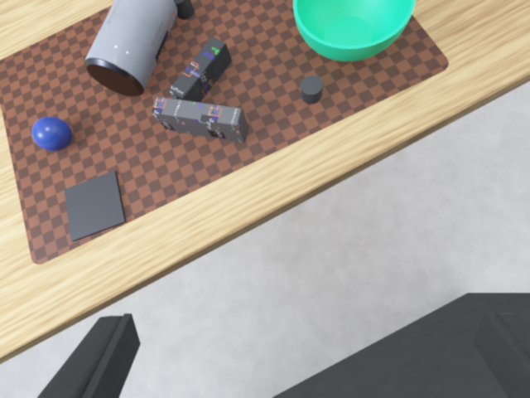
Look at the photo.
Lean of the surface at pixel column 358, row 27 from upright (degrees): 90°
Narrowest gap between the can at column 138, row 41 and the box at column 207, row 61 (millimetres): 35 mm
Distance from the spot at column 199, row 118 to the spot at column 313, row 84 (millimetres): 127 mm
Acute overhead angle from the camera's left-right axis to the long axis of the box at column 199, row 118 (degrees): 14°
